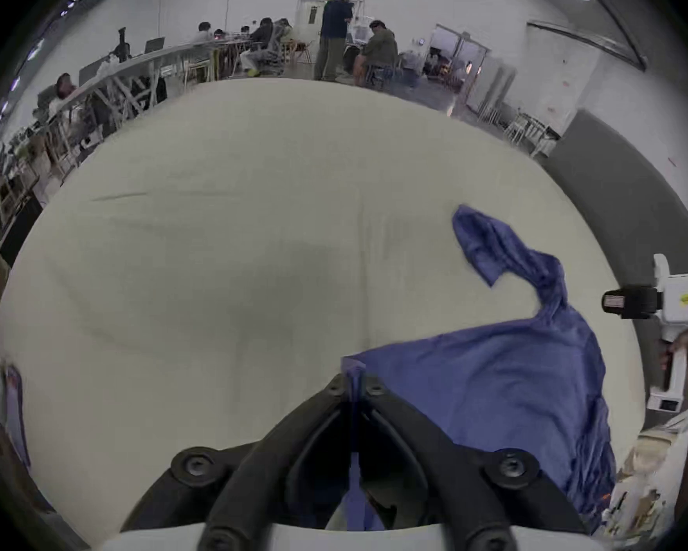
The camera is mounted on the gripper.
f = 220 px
Question: Which one is closer to the lens, the point at (439, 246) or the point at (312, 267), in this image?
Answer: the point at (312, 267)

Question: I wonder if the point at (197, 160) is further away from the camera than the point at (446, 305). (Y/N)
Answer: Y

Question: Judging from the image, how far is the point at (257, 271) from the point at (312, 267)?
Answer: approx. 57 mm

